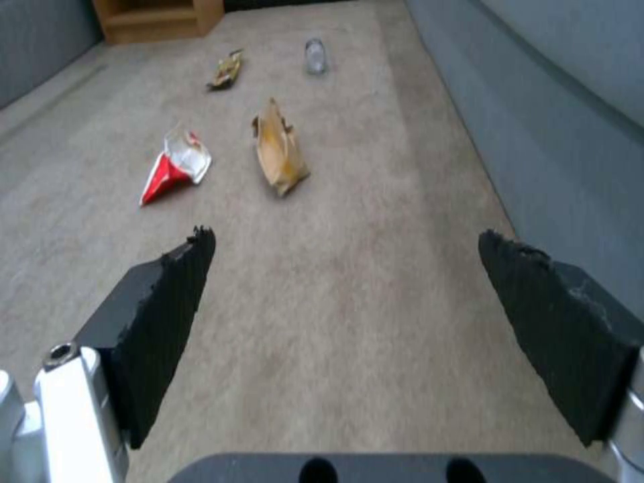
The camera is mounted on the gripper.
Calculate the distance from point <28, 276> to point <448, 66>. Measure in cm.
85.9 centimetres
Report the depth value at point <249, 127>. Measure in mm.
755 millimetres
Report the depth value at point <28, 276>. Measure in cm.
49.0 centimetres
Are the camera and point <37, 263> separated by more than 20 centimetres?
yes
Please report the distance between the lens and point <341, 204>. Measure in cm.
54.2 centimetres
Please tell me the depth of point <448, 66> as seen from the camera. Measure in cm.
76.7 centimetres
